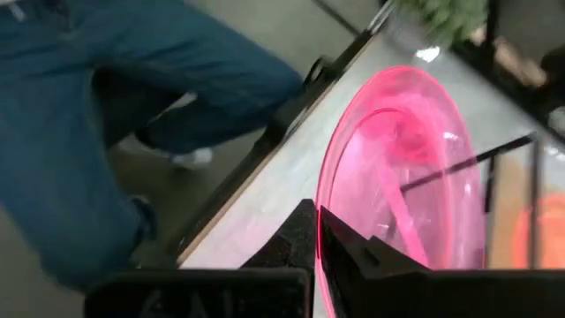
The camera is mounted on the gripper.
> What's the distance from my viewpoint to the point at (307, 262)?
6.3 centimetres
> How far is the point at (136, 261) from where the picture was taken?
28.1 centimetres
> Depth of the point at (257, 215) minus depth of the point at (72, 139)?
-13.2 centimetres
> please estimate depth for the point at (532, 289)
3.5 centimetres
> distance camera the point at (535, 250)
24.9 centimetres
